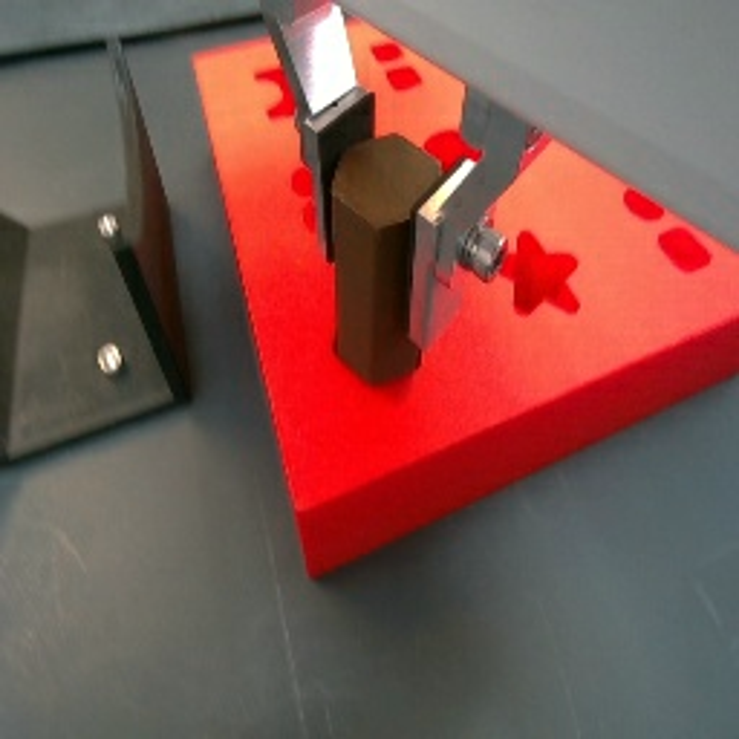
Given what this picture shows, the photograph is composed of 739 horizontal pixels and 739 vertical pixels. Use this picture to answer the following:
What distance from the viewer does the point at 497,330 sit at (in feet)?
0.540

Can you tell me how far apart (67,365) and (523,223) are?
0.696 ft

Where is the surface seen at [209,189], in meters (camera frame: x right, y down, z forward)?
(-0.095, -0.084, 0.280)

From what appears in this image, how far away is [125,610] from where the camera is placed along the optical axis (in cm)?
16.5

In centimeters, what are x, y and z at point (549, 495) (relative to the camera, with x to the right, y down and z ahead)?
(7.9, 4.0, 18.8)

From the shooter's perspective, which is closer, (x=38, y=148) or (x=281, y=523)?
(x=281, y=523)

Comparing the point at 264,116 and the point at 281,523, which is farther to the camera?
the point at 264,116

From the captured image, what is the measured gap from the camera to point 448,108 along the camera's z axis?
0.776 feet

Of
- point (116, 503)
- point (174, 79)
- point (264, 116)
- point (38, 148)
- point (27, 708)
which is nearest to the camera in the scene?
point (27, 708)

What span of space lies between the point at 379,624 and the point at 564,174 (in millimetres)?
170

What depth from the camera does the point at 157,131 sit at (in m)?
0.308

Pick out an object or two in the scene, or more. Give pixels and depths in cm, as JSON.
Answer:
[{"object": "dark fixture", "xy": [88, 290], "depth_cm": 23.1}]

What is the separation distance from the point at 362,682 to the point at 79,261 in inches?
8.46

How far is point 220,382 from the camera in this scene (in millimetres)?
212

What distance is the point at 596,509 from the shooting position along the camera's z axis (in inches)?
7.28

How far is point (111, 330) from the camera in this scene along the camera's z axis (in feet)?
0.717

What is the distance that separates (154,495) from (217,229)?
0.414ft

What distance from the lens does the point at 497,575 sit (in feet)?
0.565
